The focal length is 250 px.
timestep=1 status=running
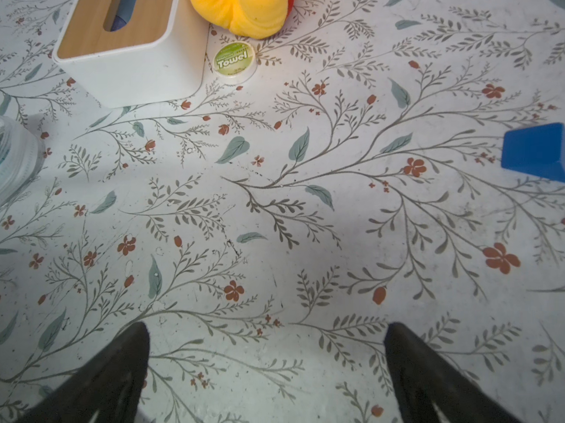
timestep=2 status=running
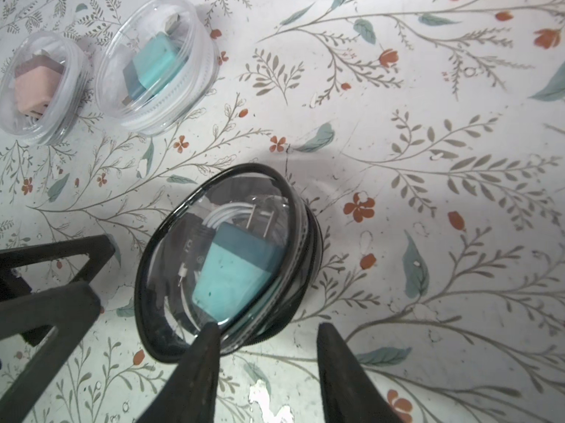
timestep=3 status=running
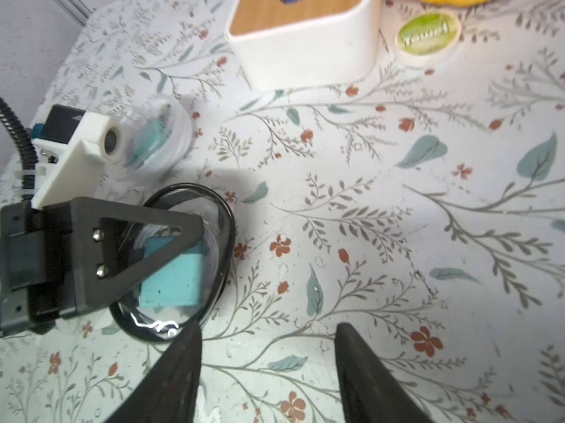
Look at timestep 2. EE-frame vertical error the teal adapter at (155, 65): Up: 88 mm
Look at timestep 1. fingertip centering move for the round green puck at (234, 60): Left: 36 mm, up: 92 mm
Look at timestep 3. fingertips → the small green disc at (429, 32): 239 mm
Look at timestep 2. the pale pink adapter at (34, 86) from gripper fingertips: 309 mm
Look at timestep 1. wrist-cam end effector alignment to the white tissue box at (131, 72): Left: 131 mm, up: 83 mm
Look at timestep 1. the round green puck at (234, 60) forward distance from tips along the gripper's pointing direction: 223 mm
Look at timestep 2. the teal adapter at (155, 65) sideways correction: Left: 84 mm
